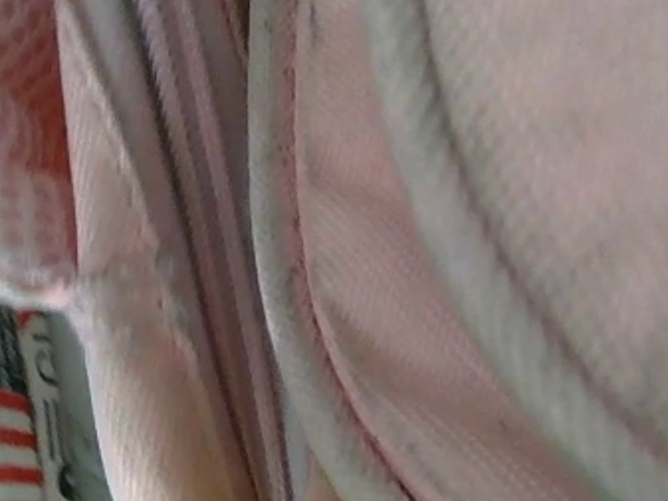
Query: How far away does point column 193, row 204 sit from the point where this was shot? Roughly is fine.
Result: 0.09 meters.
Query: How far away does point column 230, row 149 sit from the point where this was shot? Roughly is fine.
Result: 0.09 meters.
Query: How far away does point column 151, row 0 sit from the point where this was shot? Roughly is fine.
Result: 0.09 meters.
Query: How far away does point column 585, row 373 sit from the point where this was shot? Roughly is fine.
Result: 0.06 meters.
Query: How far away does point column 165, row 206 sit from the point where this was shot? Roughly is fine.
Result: 0.09 meters.
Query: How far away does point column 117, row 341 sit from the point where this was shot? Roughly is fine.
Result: 0.09 meters.
